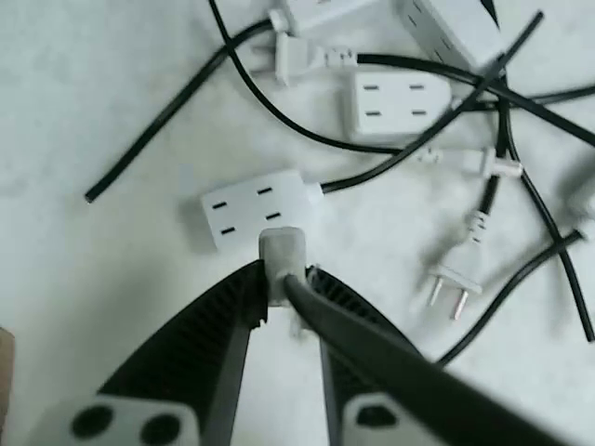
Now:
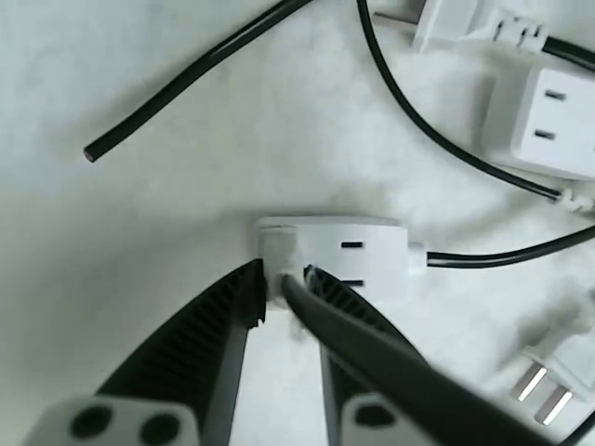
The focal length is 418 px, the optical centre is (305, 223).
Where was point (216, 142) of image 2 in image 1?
[170, 179]
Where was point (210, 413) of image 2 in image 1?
on the gripper
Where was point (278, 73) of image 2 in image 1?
[201, 125]
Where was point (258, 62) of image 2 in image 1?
[187, 121]
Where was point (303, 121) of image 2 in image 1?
[225, 150]
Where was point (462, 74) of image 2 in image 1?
[320, 94]
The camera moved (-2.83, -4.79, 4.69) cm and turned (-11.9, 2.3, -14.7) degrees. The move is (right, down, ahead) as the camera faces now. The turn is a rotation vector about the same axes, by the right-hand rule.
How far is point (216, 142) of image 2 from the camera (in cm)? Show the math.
In image 1: (170, 179)
Lens distortion: small
With the camera's turn undone = (170, 179) rotated by (11.9, -2.3, 14.7) degrees = (172, 49)
Parallax in y = 49 − 142 = -93 px
Pixels from centre = 49 − 223 = -174 px
Depth = (focal length × move down − pixels from centre × move ahead) ÷ parallax = (418 × (-4.79) − (-174) × 4.69) ÷ (-93) = (-2002.22 − (-816.06)) ÷ (-93) = -1186.16 ÷ (-93) = 12.8 cm
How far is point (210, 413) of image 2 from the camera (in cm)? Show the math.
In image 1: it moves with the camera, so can't triangulate
Depth by eye ≈ 8.0 cm
